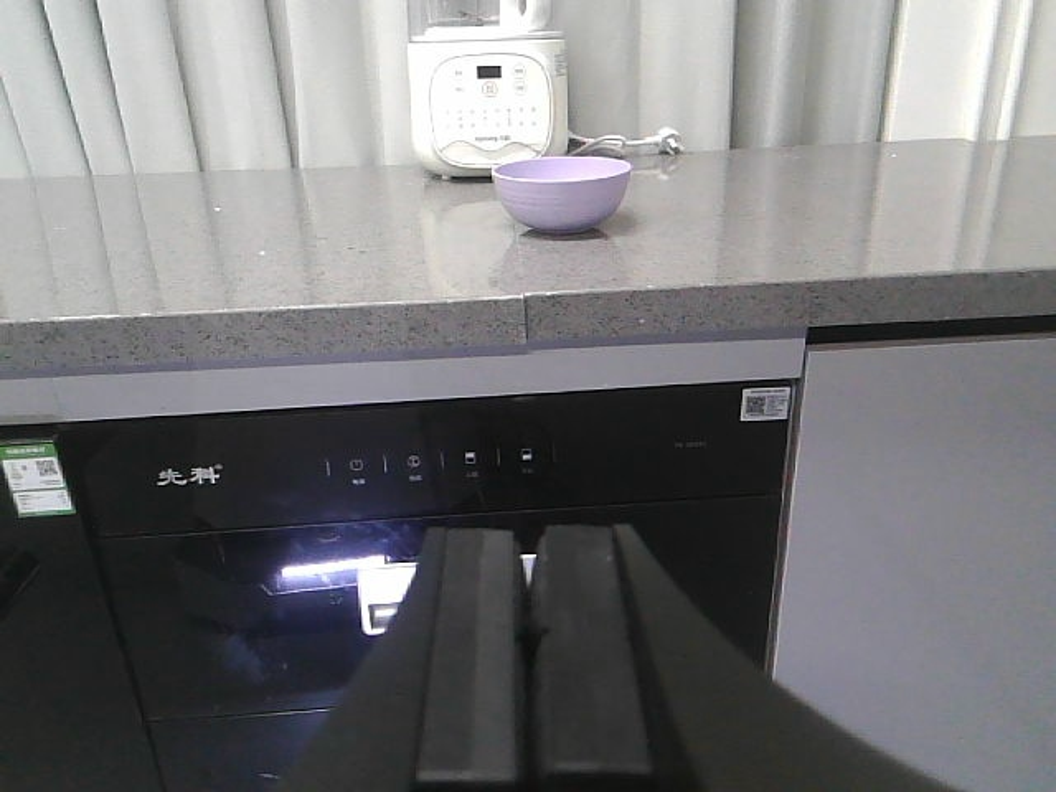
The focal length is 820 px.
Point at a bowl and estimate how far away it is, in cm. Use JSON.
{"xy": [555, 193], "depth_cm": 74.3}
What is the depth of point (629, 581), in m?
0.099
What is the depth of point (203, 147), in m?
1.218
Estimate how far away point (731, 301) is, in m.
0.644
